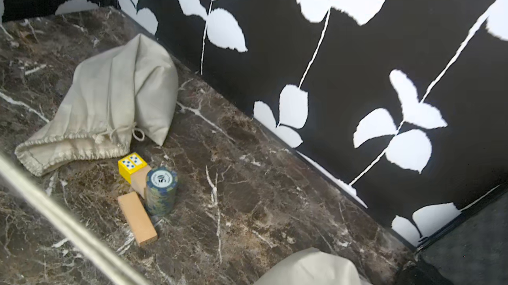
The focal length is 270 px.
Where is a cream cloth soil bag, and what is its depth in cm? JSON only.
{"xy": [119, 98], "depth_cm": 39.2}
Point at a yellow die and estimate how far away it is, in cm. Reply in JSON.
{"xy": [130, 164], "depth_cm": 39.4}
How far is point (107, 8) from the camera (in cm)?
62.0
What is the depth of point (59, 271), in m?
0.32
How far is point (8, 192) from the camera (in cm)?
34.3
